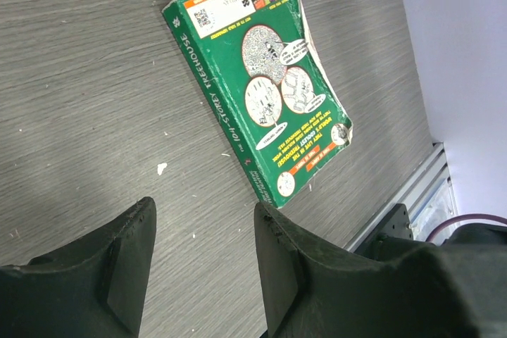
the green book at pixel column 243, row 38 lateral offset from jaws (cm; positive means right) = 3.1
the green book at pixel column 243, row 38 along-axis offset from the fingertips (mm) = 168
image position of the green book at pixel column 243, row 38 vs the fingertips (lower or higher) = higher
